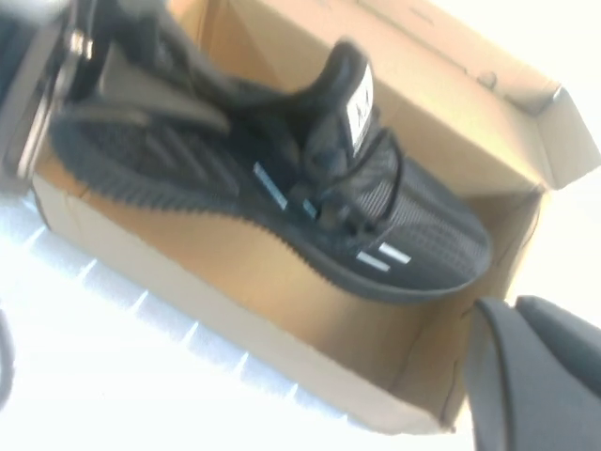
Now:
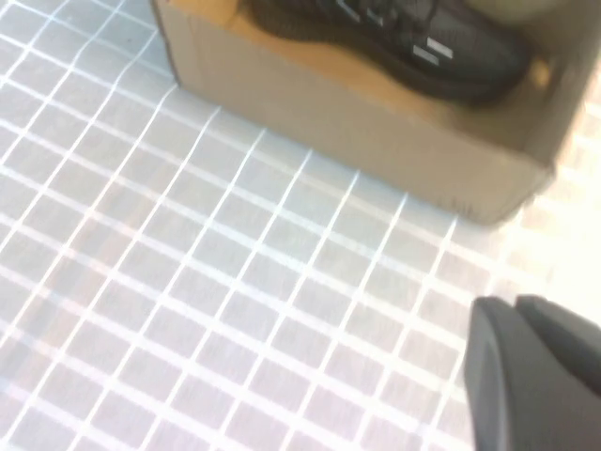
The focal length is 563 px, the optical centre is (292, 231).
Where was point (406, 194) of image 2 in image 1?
[296, 385]
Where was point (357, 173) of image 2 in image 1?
[246, 355]
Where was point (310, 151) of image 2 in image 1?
[196, 324]
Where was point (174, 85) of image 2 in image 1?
[42, 227]
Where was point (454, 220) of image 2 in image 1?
[344, 417]
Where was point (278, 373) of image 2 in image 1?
out of view
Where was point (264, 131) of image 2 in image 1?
[146, 293]
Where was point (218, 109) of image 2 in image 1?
[94, 261]
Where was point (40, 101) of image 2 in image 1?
out of view
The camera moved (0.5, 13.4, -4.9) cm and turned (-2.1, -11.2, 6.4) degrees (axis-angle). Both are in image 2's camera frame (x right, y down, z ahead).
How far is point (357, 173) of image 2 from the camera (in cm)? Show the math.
Match in image 1: (246, 355)
Lens distortion: small
With the camera's turn undone = (246, 355) rotated by (2.1, 11.2, -6.4) degrees = (369, 332)
Shift in y = 332 - 173 = 159 px
Pixels from centre = 332 - 231 = 101 px
Depth = (focal length * move down - pixels from centre * move ahead) / shift = (563 * 13.4 - 101 * (-4.9)) / 159 = (7544.2 - (-494.9)) / 159 = 8039.1 / 159 = 50.6 cm
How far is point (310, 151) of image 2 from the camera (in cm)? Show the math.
Match in image 1: (196, 324)
Lens distortion: small
With the camera's turn undone = (196, 324) rotated by (2.1, 11.2, -6.4) degrees = (317, 306)
Shift in y = 306 - 151 = 155 px
Pixels from centre = 306 - 231 = 75 px
Depth = (focal length * move down - pixels from centre * move ahead) / shift = (563 * 13.4 - 75 * (-4.9)) / 155 = (7544.2 - (-367.5)) / 155 = 7911.7 / 155 = 51.0 cm
